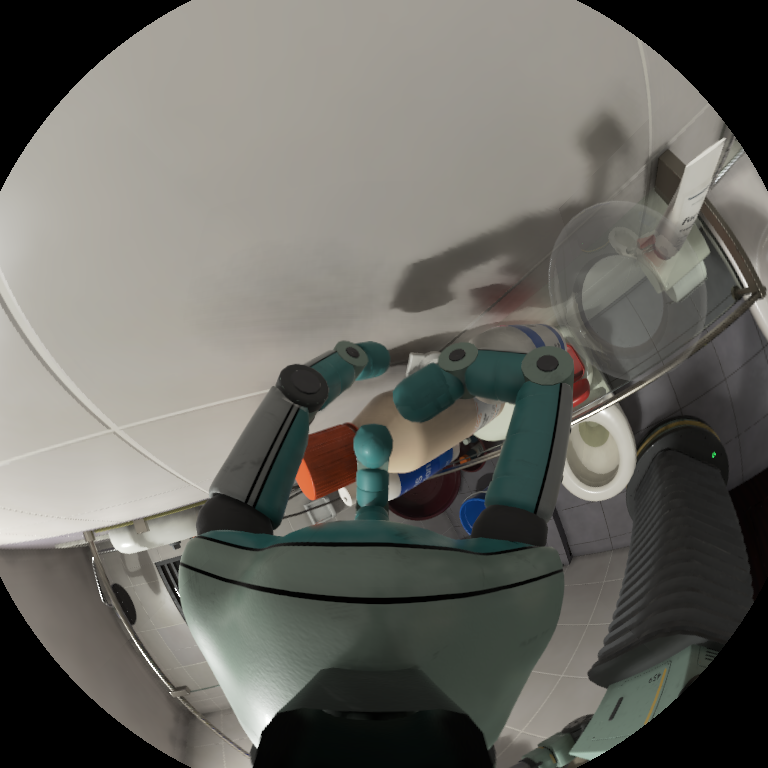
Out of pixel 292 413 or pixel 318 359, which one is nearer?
pixel 292 413

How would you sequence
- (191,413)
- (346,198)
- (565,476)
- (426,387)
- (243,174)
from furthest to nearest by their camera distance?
(565,476), (191,413), (426,387), (346,198), (243,174)

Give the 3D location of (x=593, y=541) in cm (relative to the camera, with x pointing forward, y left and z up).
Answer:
(100.3, -128.2, -96.4)

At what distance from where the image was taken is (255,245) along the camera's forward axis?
68 mm

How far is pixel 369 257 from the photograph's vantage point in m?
0.099

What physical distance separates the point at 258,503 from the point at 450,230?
125mm

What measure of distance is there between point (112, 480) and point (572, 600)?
1.778m

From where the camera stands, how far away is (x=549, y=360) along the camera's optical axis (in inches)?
2.69

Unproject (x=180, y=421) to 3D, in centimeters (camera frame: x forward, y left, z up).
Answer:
(14.0, 14.1, -2.6)

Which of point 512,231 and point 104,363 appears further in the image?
point 512,231

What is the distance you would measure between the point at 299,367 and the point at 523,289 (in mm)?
223

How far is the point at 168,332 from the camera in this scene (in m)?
0.076

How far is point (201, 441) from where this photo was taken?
0.619ft

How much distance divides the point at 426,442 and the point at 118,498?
42.8 cm

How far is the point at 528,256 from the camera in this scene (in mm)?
154

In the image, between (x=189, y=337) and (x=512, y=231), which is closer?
(x=189, y=337)

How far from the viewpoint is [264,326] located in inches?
4.24

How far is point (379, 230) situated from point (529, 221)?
0.097 metres

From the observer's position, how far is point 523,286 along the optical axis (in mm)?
205

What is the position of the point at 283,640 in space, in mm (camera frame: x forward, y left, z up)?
(17, 11, -29)

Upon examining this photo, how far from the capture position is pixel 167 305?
66 millimetres

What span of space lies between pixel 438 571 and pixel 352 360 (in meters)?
0.091

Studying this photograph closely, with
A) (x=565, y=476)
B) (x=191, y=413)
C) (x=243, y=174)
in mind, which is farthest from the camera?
(x=565, y=476)
